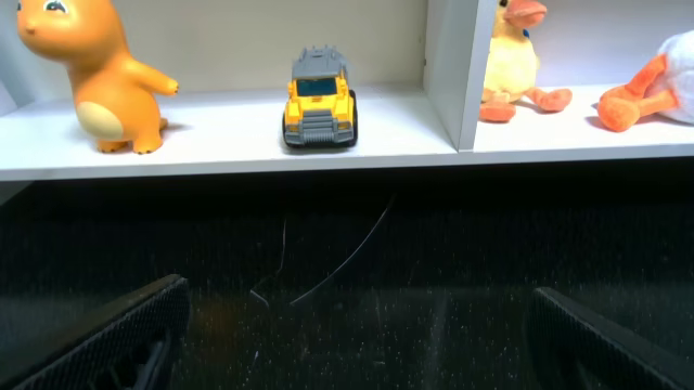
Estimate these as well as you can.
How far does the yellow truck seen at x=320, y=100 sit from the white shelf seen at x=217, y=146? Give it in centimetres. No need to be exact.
Somewhere around 11 centimetres.

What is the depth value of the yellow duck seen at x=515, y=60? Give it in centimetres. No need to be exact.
Roughly 33 centimetres from the viewpoint.

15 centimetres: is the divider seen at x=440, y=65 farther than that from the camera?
yep

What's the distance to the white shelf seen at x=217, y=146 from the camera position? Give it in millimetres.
Depth: 321 millimetres.

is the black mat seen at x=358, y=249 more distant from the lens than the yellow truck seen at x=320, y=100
yep

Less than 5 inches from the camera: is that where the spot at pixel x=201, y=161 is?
nope

